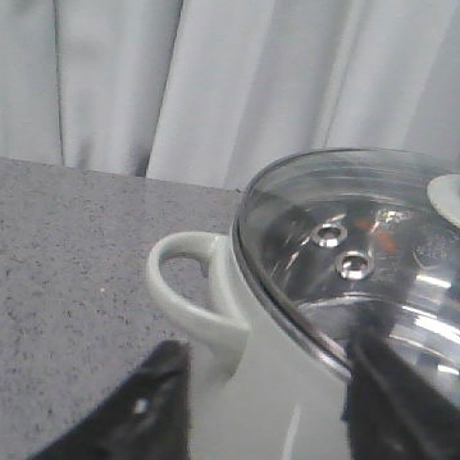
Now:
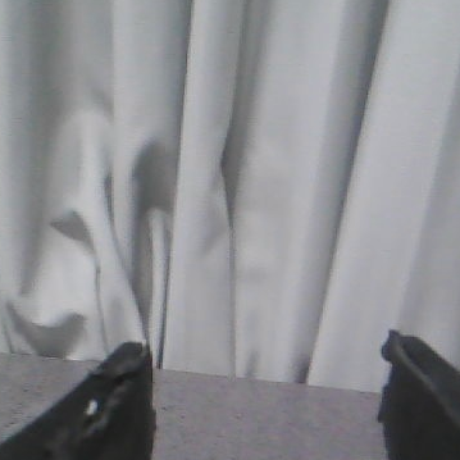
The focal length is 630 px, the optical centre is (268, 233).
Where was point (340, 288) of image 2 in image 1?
[184, 74]
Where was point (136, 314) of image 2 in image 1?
out of view
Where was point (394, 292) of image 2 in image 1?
[242, 82]
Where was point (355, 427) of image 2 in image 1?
[194, 219]
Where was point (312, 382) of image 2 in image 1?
[151, 175]
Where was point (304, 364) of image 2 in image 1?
[143, 156]
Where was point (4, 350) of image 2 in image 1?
out of view
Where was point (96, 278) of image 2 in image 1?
out of view
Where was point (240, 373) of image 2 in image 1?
[70, 162]
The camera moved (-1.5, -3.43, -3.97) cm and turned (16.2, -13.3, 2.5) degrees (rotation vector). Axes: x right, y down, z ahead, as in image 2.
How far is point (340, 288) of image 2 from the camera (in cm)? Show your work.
In image 1: (184, 74)
Lens distortion: small
Corrected for the turn = (184, 74) rotated by (-16.2, 13.3, -2.5) degrees = (329, 257)
Shift in y = 257 − 288 = -31 px
Pixels from centre = 257 − 233 = 24 px
Depth = (focal length × move down − pixels from centre × move ahead) / shift = (630 × (-3.43) − 24 × (-3.97)) / (-31) = (-2160.9 − (-95.28)) / (-31) = -2065.62 / (-31) = 66.6 cm
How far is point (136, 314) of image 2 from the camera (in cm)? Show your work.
In image 1: out of view, so can't triangulate
Depth ≈ 69.6 cm
